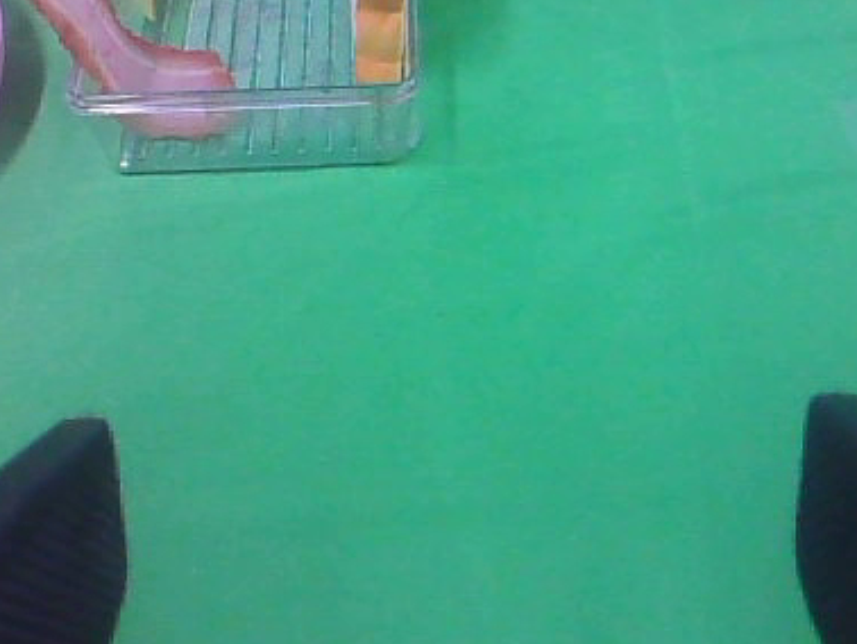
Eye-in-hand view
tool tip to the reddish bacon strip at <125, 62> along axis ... 33 centimeters
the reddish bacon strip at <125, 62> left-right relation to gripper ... Left
